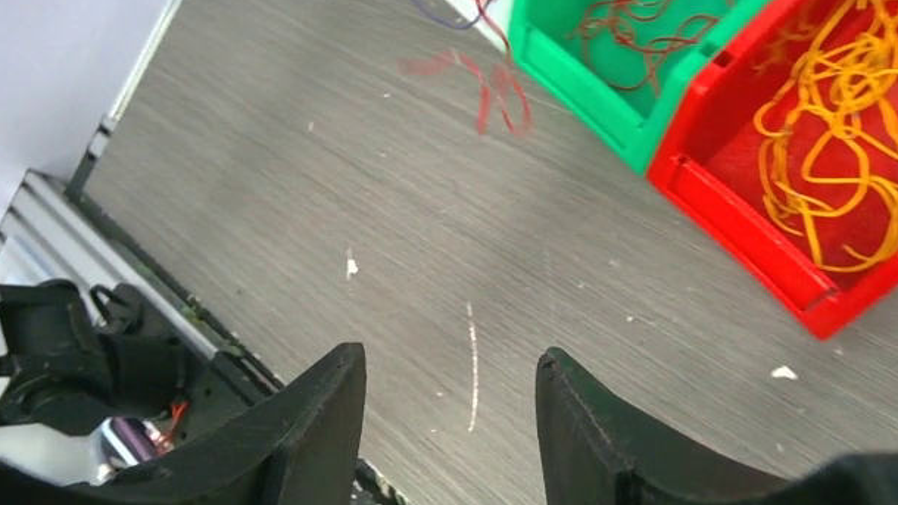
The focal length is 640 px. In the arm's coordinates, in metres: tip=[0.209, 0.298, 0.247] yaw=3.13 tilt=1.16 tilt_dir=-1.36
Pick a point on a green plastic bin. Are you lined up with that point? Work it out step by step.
Green plastic bin: pixel (629, 117)
Going straight down, the gripper lands at: (637, 402)
Gap right in the image ≈ 0.014 m
Gap up in the image ≈ 0.145 m
Image right, in the arm's axes = (cos(yaw), sin(yaw)) = (cos(3.13), sin(3.13)) = (-1.000, 0.012)
Image up, in the arm's axes = (-sin(yaw), cos(yaw)) = (-0.012, -1.000)
Move = gap right * image right + gap up * image up = 0.014 * (-1.000, 0.012) + 0.145 * (-0.012, -1.000) = (-0.016, -0.145) m
Target = tip + move = (0.209, 0.298) + (-0.016, -0.145) = (0.193, 0.153) m
Length of the move = sqrt((-0.016)^2 + (-0.145)^2) = 0.146 m
Lined up (within 0.02 m)? 0.146 >= 0.02, so no
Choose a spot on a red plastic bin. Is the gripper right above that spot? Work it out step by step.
Red plastic bin: pixel (828, 301)
Going straight down, the gripper lands at: (637, 402)
Gap right in the image ≈ 0.095 m
Gap up in the image ≈ 0.040 m
Image right, in the arm's axes = (cos(yaw), sin(yaw)) = (cos(3.13), sin(3.13)) = (-1.000, 0.012)
Image up, in the arm's axes = (-sin(yaw), cos(yaw)) = (-0.012, -1.000)
Move = gap right * image right + gap up * image up = 0.095 * (-1.000, 0.012) + 0.040 * (-0.012, -1.000) = (-0.095, -0.039) m
Target = tip + move = (0.209, 0.298) + (-0.095, -0.039) = (0.114, 0.259) m
Length of the move = sqrt((-0.095)^2 + (-0.039)^2) = 0.103 m
Lined up (within 0.02 m)? 0.103 >= 0.02, so no
